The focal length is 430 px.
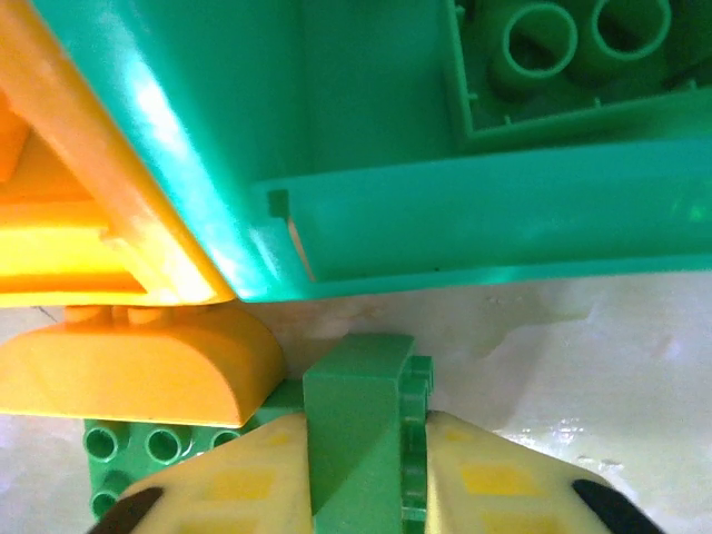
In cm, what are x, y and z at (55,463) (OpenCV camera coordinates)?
(-9.5, 6.1, 13.4)

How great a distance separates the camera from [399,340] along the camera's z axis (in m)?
0.108

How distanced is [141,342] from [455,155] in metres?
0.082

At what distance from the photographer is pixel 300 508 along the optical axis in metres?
0.068

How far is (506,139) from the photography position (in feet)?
0.283

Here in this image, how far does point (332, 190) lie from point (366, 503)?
60 millimetres

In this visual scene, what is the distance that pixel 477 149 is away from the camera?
3.59 inches

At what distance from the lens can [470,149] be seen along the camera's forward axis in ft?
0.299

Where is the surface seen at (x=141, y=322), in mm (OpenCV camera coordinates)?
(-47, 12, 93)

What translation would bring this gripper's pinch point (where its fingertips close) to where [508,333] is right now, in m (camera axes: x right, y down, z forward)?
(0.037, -0.020, 0.018)

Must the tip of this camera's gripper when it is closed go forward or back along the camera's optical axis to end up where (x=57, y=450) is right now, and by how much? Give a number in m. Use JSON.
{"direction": "forward", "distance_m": 0.041}

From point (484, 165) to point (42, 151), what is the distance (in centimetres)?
12.0

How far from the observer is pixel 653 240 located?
0.069 meters

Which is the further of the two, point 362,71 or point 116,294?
point 362,71

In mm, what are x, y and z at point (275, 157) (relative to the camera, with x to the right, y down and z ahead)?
(-14, -19, 74)

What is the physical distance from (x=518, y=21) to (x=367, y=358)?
0.074m

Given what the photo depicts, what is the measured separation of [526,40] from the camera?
0.298 ft

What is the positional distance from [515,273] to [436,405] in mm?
54

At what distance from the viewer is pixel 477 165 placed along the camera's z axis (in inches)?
2.45

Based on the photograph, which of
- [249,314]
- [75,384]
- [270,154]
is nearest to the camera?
[270,154]

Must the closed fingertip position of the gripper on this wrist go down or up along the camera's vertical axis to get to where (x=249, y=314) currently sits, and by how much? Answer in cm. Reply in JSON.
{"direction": "up", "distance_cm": 2.4}

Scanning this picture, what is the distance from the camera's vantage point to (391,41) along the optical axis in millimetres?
103

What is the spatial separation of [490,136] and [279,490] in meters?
0.072

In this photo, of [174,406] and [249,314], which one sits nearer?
[174,406]

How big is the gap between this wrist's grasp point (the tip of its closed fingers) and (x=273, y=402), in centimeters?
2.5

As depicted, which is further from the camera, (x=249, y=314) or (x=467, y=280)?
(x=249, y=314)

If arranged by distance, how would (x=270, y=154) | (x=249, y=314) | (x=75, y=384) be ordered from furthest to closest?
1. (x=249, y=314)
2. (x=75, y=384)
3. (x=270, y=154)
